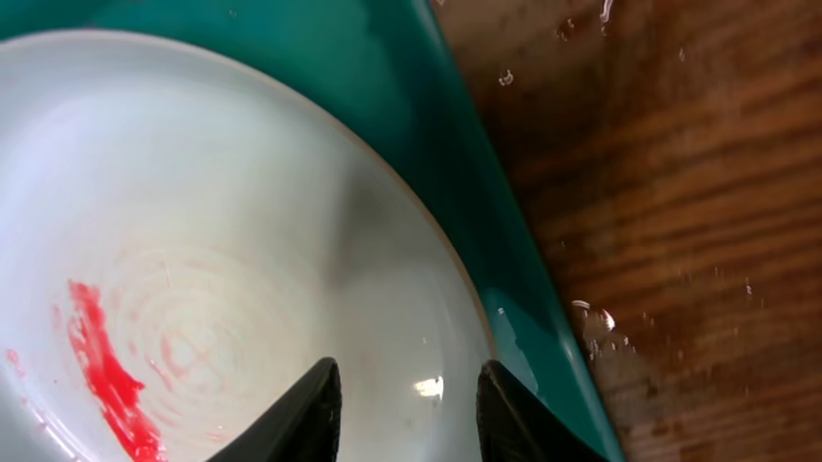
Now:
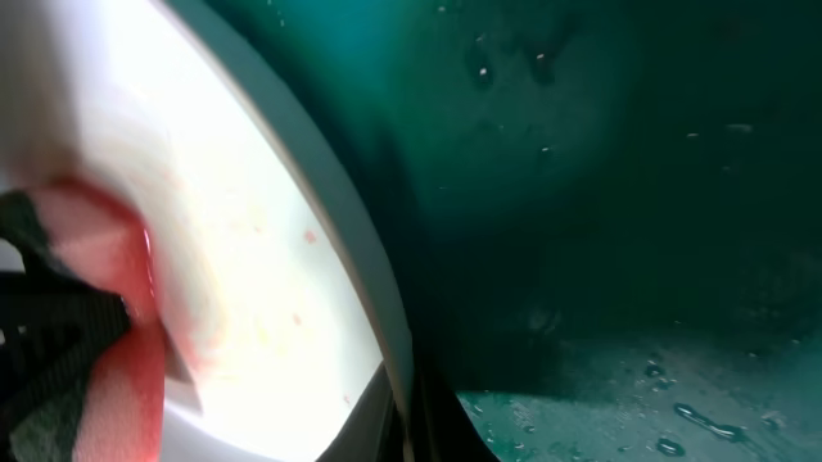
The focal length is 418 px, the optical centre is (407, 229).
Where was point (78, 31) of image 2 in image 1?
out of view
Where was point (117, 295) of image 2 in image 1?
out of view
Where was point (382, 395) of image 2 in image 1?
on the gripper
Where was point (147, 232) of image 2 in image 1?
out of view
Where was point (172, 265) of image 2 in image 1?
out of view
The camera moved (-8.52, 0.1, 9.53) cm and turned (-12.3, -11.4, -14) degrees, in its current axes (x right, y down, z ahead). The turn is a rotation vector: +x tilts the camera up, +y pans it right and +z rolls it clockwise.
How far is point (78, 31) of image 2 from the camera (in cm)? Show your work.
Same point in image 1: out of view, so can't triangulate
Depth by eye ≈ 9.6 cm
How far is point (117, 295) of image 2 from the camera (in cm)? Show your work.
Same point in image 1: out of view, so can't triangulate
Depth by eye ≈ 12.4 cm
